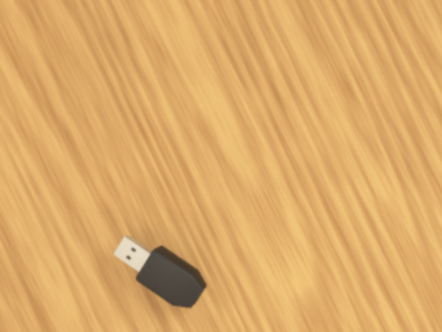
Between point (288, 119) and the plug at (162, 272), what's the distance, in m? 0.070 metres
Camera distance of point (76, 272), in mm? 272 millimetres
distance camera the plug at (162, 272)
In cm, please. 25.3 centimetres
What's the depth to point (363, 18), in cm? 24.9 centimetres
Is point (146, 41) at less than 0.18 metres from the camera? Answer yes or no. no
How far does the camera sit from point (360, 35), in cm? 25.0 centimetres
